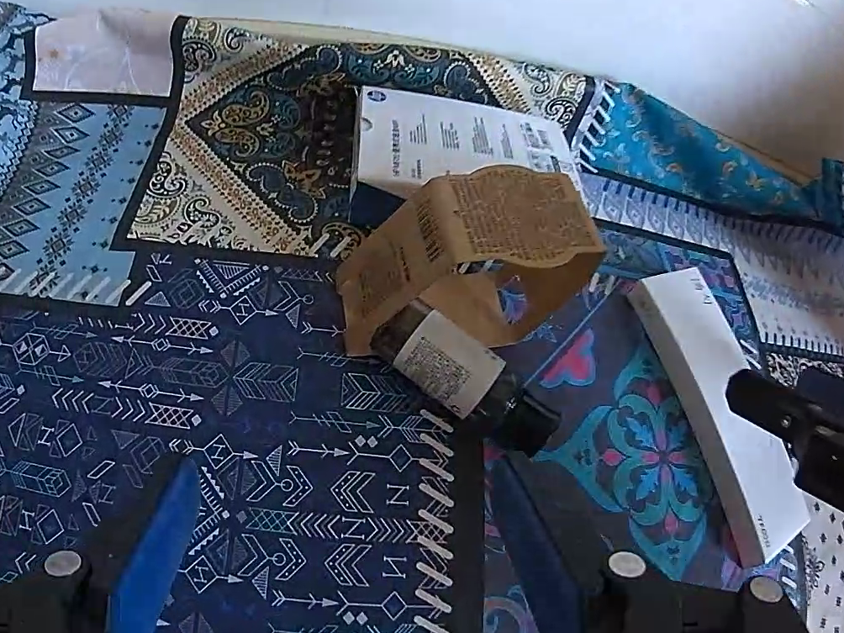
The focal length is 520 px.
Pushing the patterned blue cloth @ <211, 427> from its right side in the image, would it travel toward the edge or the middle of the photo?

the edge

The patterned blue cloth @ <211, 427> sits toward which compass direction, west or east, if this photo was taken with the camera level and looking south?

east

